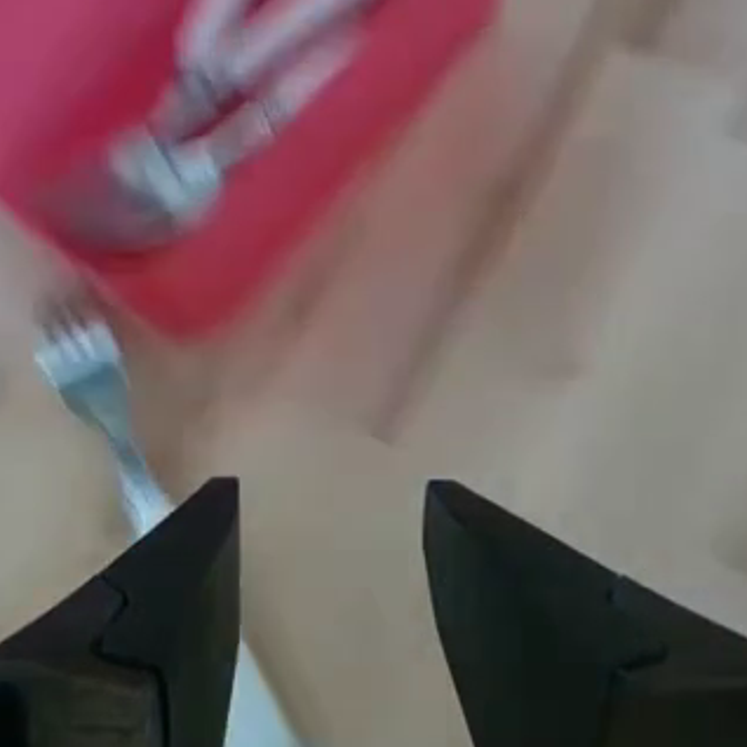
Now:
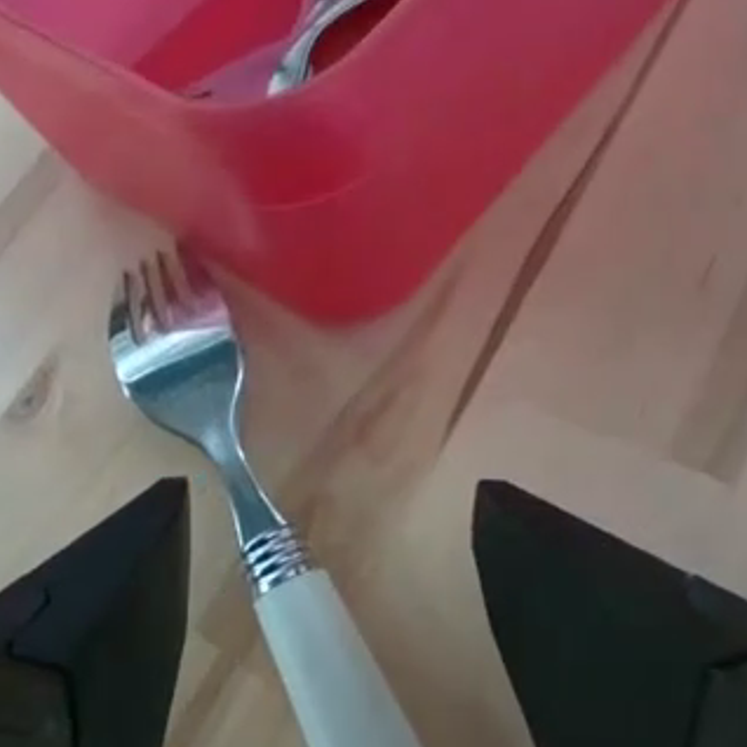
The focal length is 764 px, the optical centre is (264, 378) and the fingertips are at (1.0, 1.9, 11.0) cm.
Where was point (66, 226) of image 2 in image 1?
out of view
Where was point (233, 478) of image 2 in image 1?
[121, 447]
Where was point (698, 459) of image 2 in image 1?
[377, 430]
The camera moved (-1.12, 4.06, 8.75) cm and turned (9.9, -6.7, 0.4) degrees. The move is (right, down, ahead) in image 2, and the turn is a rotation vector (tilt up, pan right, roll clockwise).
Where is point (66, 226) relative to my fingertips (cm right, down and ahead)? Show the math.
Match in image 1: out of view, so can't triangulate
Depth by eye ≈ 18.6 cm
Right of the camera = (x - centre x) × depth / focal length = (66 - 264) × 18.6 / 764 = -4.8 cm
Down from the camera = (y - centre y) × depth / focal length = (226 - 378) × 18.6 / 764 = -3.7 cm
From the fingertips = (right, down, depth) - fingertips = (-4.8, -3.7, 18.6) - (1.0, 1.9, 11.0) = (-5.8, -5.6, 7.6) cm
Would closing now pinch that exact spot? no
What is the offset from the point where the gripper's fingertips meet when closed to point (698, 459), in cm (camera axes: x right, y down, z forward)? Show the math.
Match in image 1: (377, 430)
Lens distortion: small
Corrected for the turn = (377, 430) rotated by (-9.9, 6.7, -0.4) degrees = (476, 568)
Shift in x = 476 - 698 = -222 px
Pixels from centre = 476 - 264 = 212 px
Depth = (focal length × move right - pixels from centre × move ahead) / shift = (764 × (-1.12) - 212 × 8.75) / (-222) = (-855.68 - 1855) / (-222) = -2710.68 / (-222) = 12.2 cm
Right of the camera = (x - centre x) × depth / focal length = (698 - 264) × 12.2 / 764 = 6.9 cm
Down from the camera = (y - centre y) × depth / focal length = (459 - 378) × 12.2 / 764 = 1.3 cm
From the fingertips = (right, down, depth) - fingertips = (6.9, 1.3, 12.2) - (1.0, 1.9, 11.0) = (5.9, -0.6, 1.2) cm
Would closing now pinch that exact spot? no
